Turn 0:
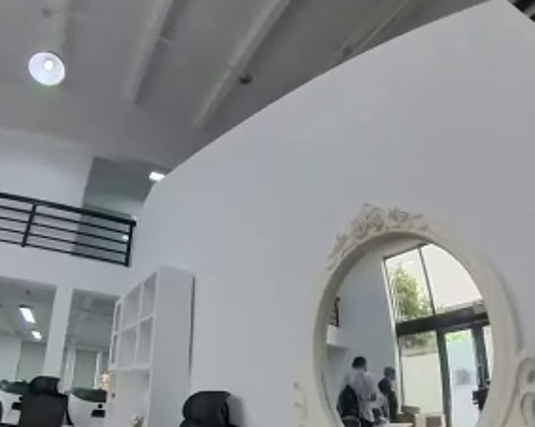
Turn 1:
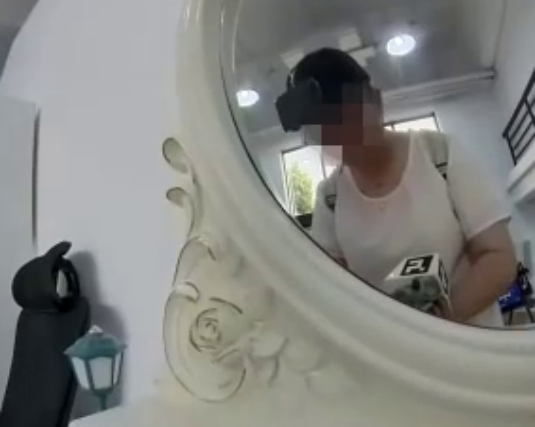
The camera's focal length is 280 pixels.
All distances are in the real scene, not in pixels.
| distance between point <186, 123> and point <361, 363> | 0.30 m |
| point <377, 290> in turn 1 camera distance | 0.23 m |
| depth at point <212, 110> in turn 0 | 5.32 m |
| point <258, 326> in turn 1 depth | 0.26 m |
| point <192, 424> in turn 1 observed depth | 0.25 m |
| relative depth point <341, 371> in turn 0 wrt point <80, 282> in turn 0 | -2.35 m |
